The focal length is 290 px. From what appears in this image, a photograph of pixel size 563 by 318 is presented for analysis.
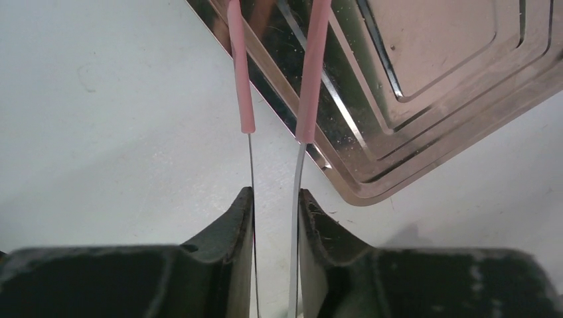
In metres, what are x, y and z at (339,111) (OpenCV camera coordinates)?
(0.045, -0.038, 0.227)

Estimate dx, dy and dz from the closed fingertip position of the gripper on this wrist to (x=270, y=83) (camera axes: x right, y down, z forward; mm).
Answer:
(-6, -70, 46)

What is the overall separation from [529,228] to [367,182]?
1.174 feet

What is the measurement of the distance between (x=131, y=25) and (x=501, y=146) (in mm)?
360

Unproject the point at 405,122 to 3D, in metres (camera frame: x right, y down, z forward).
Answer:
(0.108, -0.033, 0.252)

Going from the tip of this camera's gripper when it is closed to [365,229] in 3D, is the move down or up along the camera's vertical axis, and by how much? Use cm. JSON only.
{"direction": "down", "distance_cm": 6.5}

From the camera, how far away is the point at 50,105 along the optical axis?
0.565ft

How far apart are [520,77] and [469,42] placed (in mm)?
79

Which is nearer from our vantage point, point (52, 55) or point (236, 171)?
point (52, 55)

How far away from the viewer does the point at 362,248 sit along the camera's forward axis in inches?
2.94

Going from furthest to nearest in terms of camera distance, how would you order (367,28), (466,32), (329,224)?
(466,32), (367,28), (329,224)

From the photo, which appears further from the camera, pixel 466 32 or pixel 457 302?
pixel 466 32

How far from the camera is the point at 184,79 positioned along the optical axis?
0.602 ft

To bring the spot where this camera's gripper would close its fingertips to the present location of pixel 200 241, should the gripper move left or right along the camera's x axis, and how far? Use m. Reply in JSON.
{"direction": "left", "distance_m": 0.021}

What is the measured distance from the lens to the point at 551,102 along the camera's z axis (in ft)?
0.937

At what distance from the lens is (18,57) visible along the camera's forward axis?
155 mm

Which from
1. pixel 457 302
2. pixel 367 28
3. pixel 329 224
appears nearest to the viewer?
pixel 457 302

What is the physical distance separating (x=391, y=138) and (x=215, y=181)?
160mm

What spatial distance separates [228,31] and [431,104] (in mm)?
182

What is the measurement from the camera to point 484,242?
0.437 meters

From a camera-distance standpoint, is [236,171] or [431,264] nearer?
[431,264]

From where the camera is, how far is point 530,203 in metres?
0.399

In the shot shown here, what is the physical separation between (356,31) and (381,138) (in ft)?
0.329

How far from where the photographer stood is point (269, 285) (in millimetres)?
357

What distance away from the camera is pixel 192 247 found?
73mm

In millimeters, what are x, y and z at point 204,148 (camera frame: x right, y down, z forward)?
(-60, -9, 217)

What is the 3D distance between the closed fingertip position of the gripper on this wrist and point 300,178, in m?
0.113
